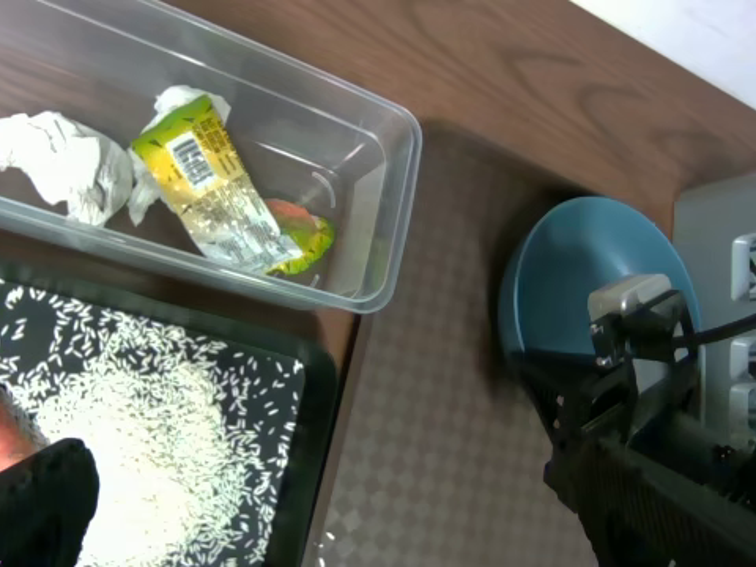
how far forward along the gripper's axis is the yellow-green wrapper at <210, 180> relative to the finger tips
[inches] Return JSON.
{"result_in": 9.5}
What lateral offset separates the yellow-green wrapper at <210, 180> from the gripper's fingertips (inches)? Return JSON. Use signs: + is left.
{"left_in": 2.9}
